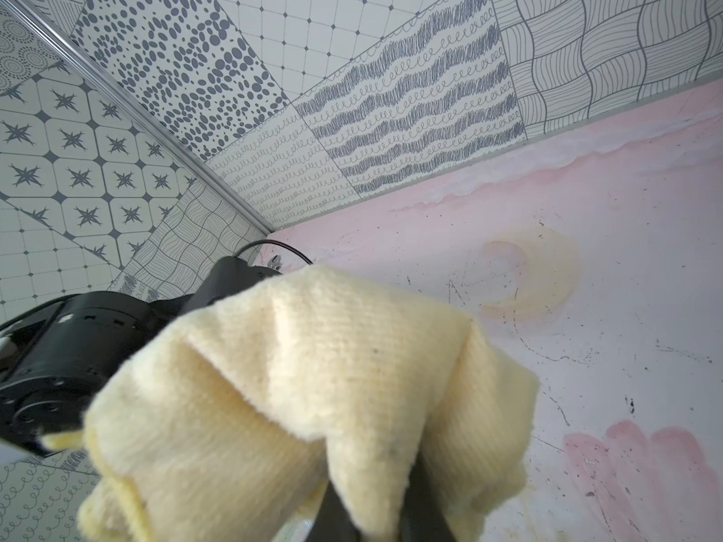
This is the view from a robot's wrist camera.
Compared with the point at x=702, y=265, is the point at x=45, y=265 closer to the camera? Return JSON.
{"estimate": false}
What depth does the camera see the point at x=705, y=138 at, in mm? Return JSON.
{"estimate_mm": 369}
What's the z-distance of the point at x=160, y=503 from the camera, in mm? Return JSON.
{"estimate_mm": 74}
